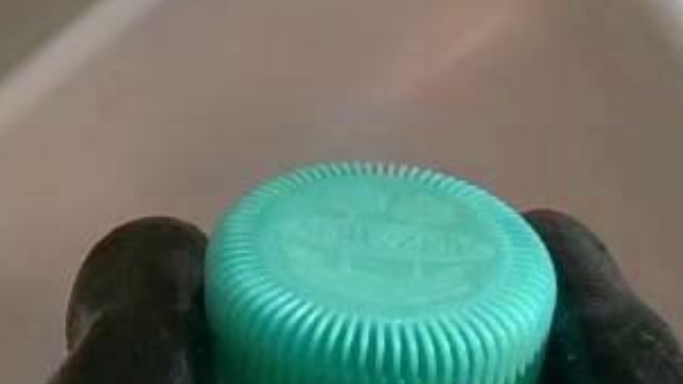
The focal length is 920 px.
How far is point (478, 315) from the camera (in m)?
0.070
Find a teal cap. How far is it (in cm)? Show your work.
Position in the image: (381, 288)
Edges: (213, 334), (548, 334)
Span in the image = 548 - 213 = 335 px
Real span ≈ 2.7 cm
Distance = focal length · real span / span in the image = 920 · 2.7 / 335 = 7.4 cm
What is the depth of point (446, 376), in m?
0.068
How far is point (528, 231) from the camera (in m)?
0.082
